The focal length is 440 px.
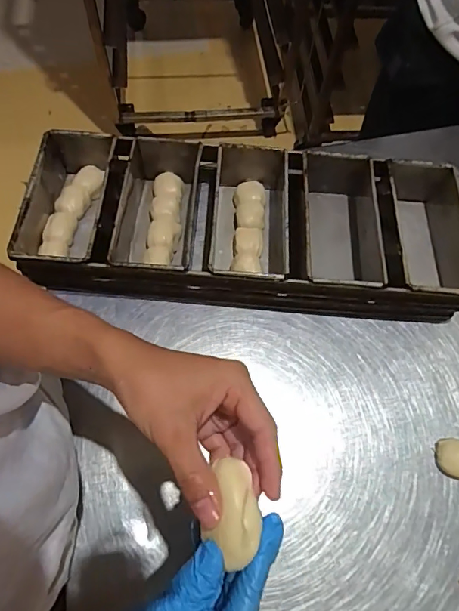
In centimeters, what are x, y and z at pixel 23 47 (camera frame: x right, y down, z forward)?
(-112.0, -141.0, 225.2)

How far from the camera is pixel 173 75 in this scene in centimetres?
208.3

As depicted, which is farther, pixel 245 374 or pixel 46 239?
pixel 46 239

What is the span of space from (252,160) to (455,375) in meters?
0.410

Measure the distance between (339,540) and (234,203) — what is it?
1.533 ft

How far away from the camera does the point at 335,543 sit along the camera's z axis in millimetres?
519

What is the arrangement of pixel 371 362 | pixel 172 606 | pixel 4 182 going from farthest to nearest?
pixel 4 182 → pixel 371 362 → pixel 172 606

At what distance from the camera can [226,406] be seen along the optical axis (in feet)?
0.971

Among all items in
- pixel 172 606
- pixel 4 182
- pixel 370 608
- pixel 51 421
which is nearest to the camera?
pixel 172 606

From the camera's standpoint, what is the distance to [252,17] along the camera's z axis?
2.137 metres

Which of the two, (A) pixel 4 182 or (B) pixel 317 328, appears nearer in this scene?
(B) pixel 317 328

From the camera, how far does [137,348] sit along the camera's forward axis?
311mm

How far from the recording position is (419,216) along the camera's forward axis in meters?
0.707

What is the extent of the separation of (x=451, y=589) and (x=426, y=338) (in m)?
0.286

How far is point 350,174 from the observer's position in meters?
0.652

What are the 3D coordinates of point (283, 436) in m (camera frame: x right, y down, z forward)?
(0.067, 0.162, 0.563)

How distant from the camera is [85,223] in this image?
65.4 cm

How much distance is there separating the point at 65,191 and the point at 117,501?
0.428 metres

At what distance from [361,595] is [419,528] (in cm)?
9.9

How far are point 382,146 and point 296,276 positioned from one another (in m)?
0.394

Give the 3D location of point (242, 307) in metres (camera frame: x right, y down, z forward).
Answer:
(0.018, 0.001, 0.614)

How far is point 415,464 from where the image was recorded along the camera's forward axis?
554 millimetres

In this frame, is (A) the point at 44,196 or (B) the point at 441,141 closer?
(A) the point at 44,196
